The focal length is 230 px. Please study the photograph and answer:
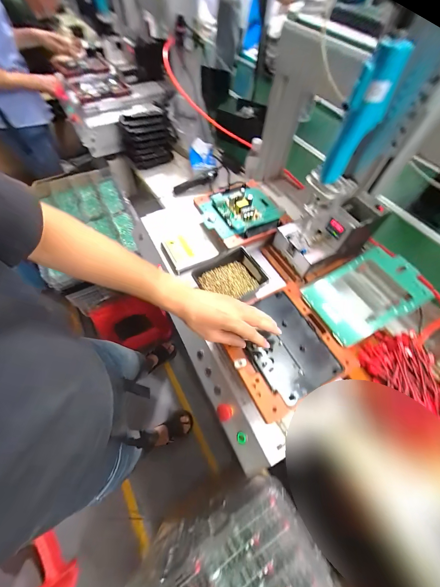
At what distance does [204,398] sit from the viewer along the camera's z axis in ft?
4.272

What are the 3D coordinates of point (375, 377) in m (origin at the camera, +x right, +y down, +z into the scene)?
(0.297, 0.161, 0.446)

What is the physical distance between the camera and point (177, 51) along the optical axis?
3.013ft

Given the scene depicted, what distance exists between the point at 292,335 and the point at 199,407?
1031mm

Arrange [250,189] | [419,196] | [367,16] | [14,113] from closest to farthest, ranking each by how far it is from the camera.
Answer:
1. [367,16]
2. [250,189]
3. [419,196]
4. [14,113]

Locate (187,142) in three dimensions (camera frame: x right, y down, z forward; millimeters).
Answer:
(-147, -676, 1044)

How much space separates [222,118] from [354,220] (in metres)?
1.101

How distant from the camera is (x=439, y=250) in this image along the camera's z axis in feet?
2.518

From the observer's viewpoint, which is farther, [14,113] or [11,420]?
[14,113]

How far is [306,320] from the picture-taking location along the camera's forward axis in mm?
454

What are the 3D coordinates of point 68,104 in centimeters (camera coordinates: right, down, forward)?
(-70.9, -88.3, 108.6)

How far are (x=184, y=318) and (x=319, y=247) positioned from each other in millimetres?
341

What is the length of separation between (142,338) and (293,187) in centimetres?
99.0

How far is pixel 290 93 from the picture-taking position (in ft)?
2.474

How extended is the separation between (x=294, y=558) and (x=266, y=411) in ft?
1.105

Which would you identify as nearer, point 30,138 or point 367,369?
point 367,369

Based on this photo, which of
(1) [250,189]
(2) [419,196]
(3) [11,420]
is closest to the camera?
(3) [11,420]

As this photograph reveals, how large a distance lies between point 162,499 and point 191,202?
132.2 cm

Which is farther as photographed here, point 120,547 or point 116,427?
point 120,547

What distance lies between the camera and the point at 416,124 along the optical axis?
31.2 centimetres

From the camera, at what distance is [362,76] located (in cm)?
27.3

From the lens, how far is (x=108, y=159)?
1090mm

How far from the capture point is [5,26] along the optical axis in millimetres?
911
